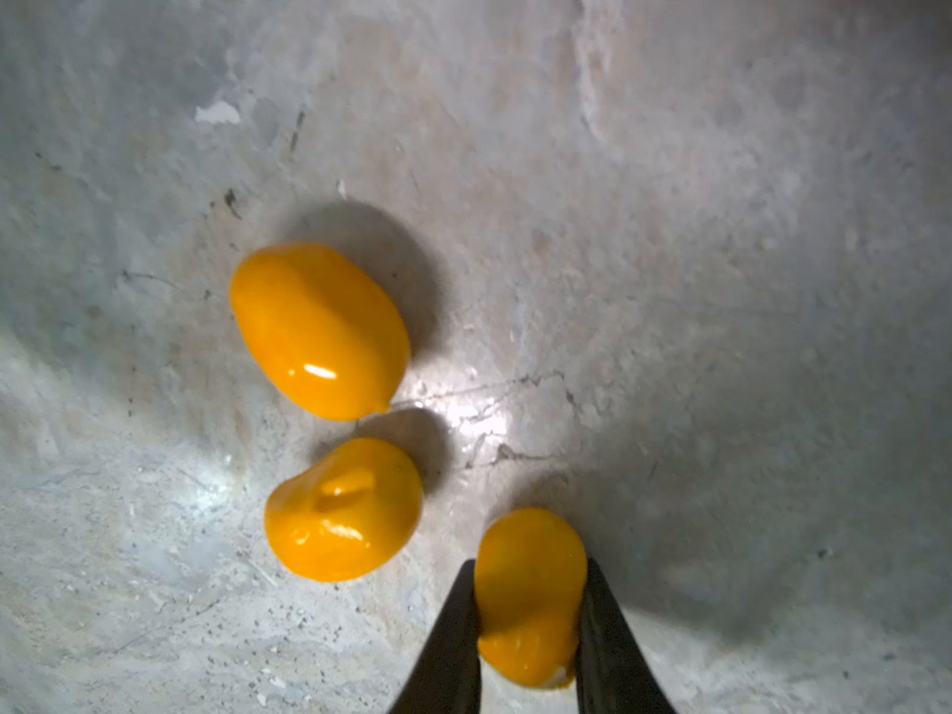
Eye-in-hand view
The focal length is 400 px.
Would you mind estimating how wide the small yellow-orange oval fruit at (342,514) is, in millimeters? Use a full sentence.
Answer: To grasp the small yellow-orange oval fruit at (342,514), the gripper must open about 25mm.
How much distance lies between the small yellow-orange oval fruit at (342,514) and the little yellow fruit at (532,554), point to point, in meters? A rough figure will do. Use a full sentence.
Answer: In the real scene, the small yellow-orange oval fruit at (342,514) and the little yellow fruit at (532,554) are separated by 0.04m, point to point.
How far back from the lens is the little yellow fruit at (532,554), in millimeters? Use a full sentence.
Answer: Measured from the camera, the little yellow fruit at (532,554) is 77mm away.
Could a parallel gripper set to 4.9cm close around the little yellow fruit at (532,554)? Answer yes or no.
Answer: Yes.
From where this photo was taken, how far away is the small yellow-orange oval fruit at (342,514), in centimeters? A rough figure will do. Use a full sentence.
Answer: Seen from the camera, the small yellow-orange oval fruit at (342,514) lies at a depth of 8cm.
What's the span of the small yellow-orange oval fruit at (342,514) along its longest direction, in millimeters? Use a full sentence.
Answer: A ruler laid along the small yellow-orange oval fruit at (342,514) would read about 36mm.
